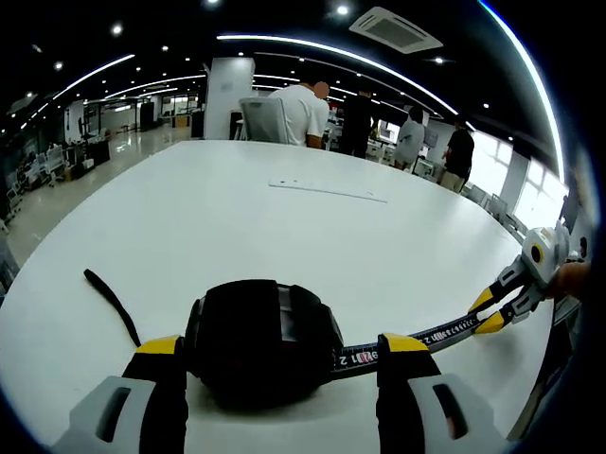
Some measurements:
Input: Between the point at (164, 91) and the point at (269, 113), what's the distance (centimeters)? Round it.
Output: 570 cm
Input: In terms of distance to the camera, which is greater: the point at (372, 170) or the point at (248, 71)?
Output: The point at (248, 71)
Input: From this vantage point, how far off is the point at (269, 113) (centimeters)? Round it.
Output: 98 cm
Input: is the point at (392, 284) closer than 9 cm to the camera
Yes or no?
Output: No
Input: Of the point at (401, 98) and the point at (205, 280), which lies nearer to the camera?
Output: The point at (205, 280)
